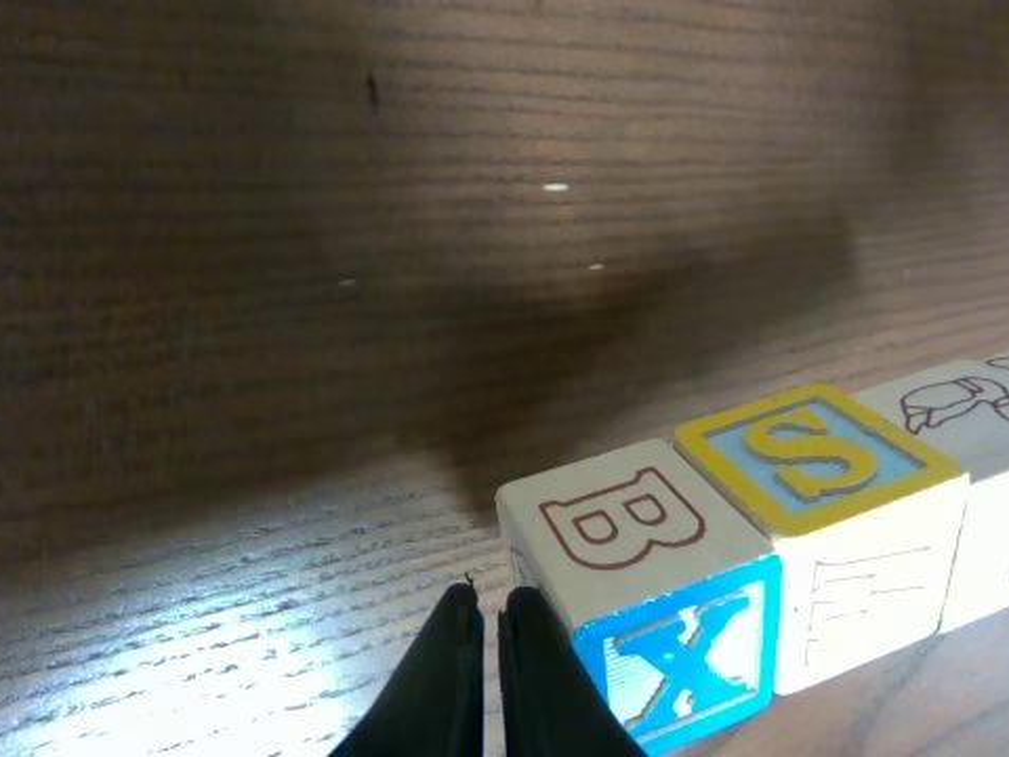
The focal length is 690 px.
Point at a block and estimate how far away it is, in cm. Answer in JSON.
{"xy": [650, 566], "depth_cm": 8.5}
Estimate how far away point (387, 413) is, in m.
0.120
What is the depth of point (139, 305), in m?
0.099
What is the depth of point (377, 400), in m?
0.118
